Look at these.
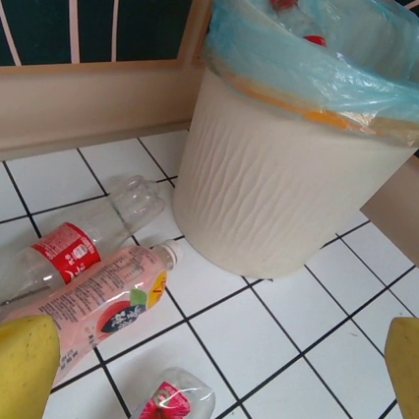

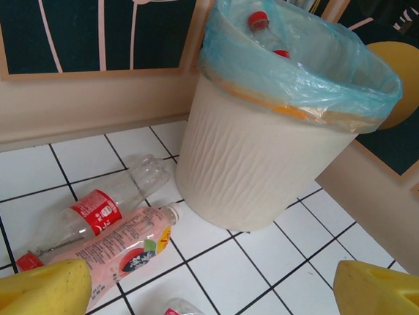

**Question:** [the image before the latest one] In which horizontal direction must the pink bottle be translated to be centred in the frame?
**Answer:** right

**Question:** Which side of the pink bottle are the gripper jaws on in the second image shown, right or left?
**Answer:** right

